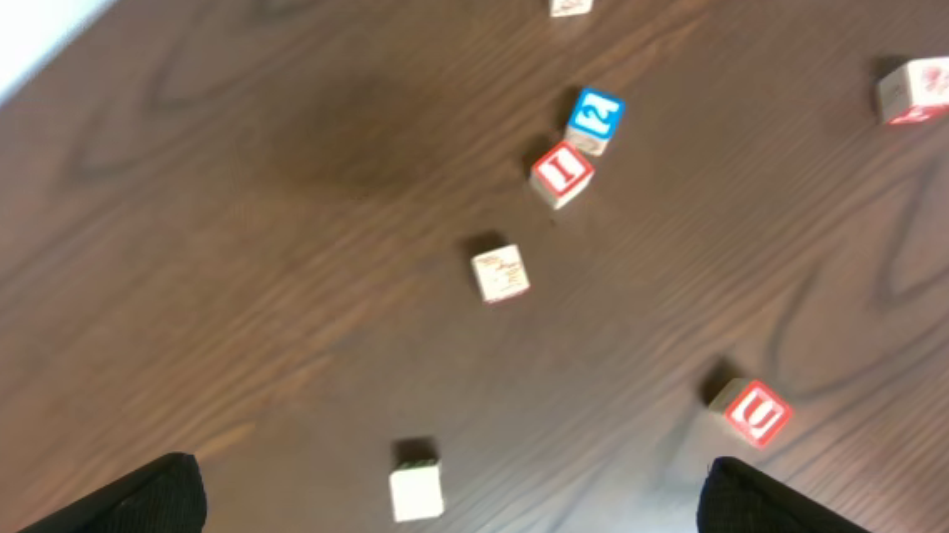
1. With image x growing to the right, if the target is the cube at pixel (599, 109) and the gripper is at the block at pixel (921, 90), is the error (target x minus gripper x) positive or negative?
negative
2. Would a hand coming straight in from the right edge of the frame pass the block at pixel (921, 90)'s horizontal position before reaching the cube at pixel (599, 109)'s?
yes
